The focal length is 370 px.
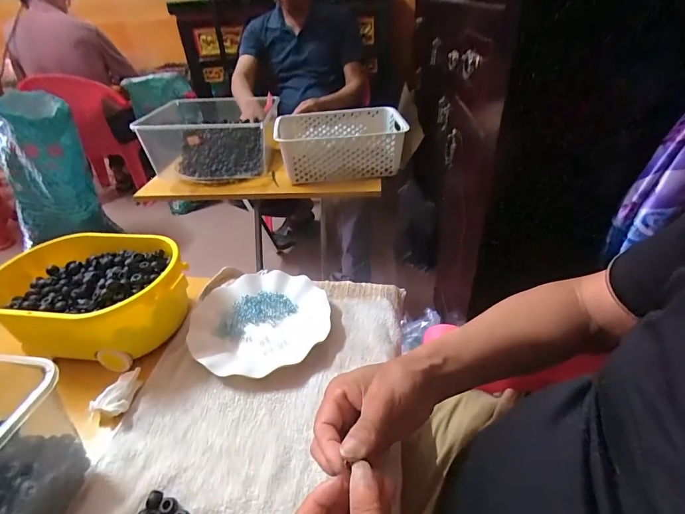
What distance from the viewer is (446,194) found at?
1.098 m

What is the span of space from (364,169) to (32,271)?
25.88 inches

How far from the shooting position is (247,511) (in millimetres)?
330

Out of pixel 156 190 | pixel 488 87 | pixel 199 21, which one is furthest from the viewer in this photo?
pixel 199 21

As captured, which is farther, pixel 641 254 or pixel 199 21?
pixel 199 21

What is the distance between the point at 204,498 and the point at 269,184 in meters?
0.676

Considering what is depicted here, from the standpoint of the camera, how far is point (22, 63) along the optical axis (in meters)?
1.610

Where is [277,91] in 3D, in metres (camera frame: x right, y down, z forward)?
(-0.250, -0.638, 1.433)

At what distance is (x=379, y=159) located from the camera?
88.0 centimetres

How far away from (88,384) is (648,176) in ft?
2.614

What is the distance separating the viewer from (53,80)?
154.6cm

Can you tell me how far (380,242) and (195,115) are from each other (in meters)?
0.667

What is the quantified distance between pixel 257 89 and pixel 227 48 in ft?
1.282

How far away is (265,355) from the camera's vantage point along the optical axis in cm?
46.6

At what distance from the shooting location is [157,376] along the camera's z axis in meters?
0.452

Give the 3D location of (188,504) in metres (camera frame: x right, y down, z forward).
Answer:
(-0.140, 0.225, 0.337)

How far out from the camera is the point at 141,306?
16.85 inches

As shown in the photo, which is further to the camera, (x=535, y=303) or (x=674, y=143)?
(x=674, y=143)

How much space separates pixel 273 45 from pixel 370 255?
967 mm

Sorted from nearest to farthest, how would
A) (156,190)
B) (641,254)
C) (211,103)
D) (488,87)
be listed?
1. (641,254)
2. (488,87)
3. (156,190)
4. (211,103)

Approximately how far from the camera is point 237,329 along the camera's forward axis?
0.500 metres

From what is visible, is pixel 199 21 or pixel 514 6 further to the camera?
pixel 199 21

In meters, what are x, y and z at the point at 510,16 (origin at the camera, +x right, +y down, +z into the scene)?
(0.248, -0.356, 0.547)
